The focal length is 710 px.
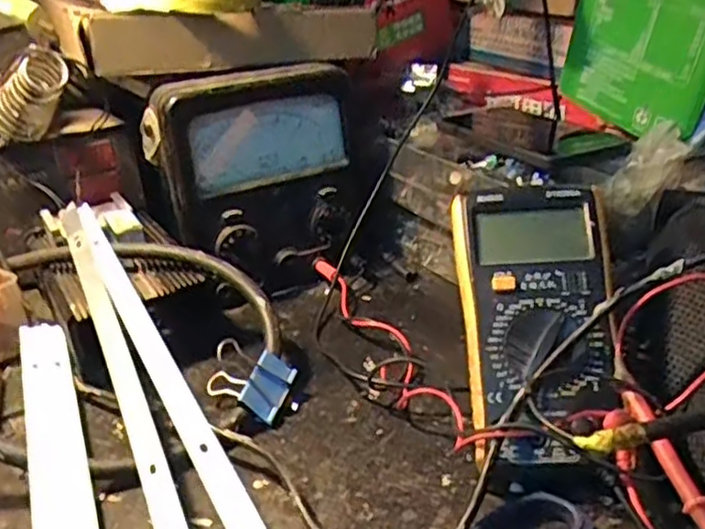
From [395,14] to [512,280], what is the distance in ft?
1.440

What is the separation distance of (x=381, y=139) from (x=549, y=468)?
0.339 metres

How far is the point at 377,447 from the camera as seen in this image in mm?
413

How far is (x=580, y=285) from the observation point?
39.2 cm

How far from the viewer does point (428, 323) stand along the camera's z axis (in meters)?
0.551

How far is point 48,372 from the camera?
0.473 metres

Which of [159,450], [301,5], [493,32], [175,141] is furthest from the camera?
[493,32]

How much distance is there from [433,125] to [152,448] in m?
0.400

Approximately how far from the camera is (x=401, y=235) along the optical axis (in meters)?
0.661

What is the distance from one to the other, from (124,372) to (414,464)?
17.4 cm

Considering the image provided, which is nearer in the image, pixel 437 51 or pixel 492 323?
pixel 492 323

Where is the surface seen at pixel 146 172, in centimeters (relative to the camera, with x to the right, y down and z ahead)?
(-19.2, -8.6, 66.3)

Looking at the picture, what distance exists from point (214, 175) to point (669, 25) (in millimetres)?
366

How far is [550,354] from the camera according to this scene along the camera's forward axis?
377mm

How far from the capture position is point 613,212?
488 mm

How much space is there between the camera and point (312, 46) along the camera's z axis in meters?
0.628

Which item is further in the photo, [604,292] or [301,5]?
[301,5]

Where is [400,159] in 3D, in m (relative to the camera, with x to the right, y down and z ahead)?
(0.041, -0.090, 0.609)

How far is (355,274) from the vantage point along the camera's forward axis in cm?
61.7

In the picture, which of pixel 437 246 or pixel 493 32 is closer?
pixel 437 246

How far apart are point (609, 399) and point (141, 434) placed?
244mm

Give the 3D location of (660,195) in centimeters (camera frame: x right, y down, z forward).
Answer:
(21.4, -4.8, 49.3)

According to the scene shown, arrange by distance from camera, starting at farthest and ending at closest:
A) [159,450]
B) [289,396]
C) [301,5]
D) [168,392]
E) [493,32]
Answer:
1. [493,32]
2. [301,5]
3. [289,396]
4. [168,392]
5. [159,450]
